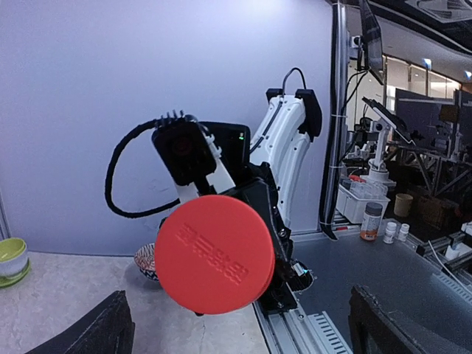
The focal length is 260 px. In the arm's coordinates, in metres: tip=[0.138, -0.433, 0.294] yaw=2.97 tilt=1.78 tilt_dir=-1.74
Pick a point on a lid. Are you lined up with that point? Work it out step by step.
Lid: pixel (215, 257)
Going straight down, the gripper lands at: (240, 306)
Offset right in the picture ≈ -0.010 m
Offset up in the picture ≈ 0.009 m
Picture right, in the arm's axes = (cos(yaw), sin(yaw)) = (cos(2.97), sin(2.97)) = (-0.985, 0.171)
Picture up, in the arm's axes = (-sin(yaw), cos(yaw)) = (-0.171, -0.985)
Move = offset right × picture right + offset up × picture up = -0.010 × (-0.985, 0.171) + 0.009 × (-0.171, -0.985) = (0.008, -0.011) m
New position = tip + move = (0.138, -0.433) + (0.008, -0.011) = (0.146, -0.444) m
Distance to move = √(0.008² + (-0.011)²) = 0.014 m
Lined up (within 0.02 m)? 0.014 < 0.02, so yes
